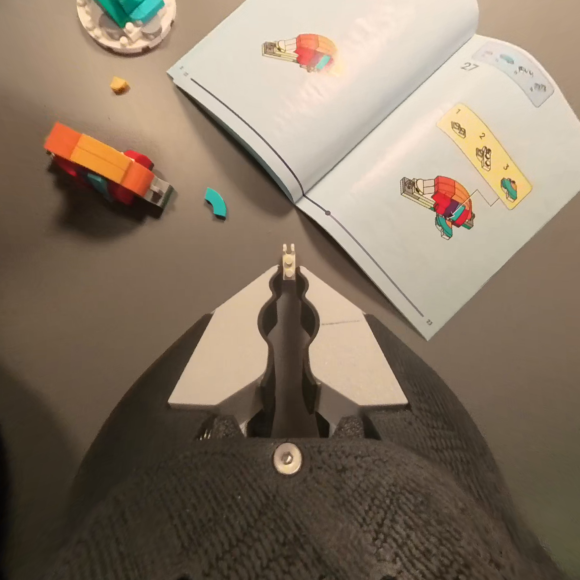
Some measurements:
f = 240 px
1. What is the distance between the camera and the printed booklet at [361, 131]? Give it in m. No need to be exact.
0.16
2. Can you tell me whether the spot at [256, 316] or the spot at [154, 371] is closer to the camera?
spot at [154, 371]
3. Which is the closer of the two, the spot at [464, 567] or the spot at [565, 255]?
spot at [464, 567]
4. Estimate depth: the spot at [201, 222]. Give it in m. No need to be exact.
0.16
